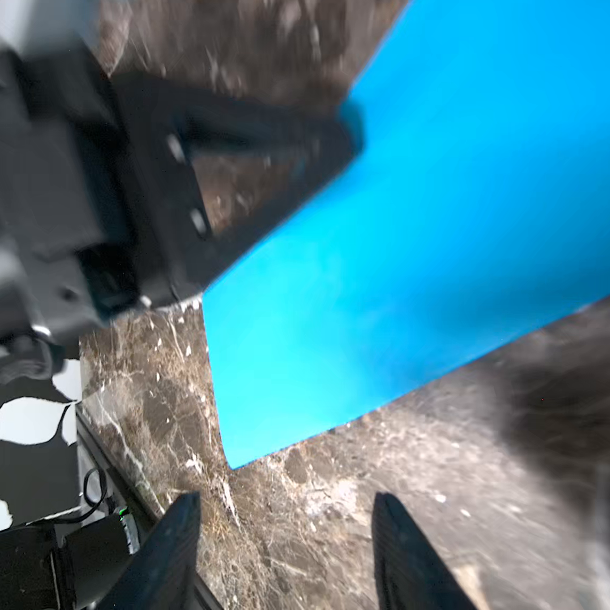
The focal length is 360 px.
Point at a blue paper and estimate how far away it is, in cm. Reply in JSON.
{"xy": [578, 105], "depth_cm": 9.0}
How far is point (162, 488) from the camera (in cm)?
32.1
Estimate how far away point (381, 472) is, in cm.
14.4
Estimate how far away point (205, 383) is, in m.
0.248
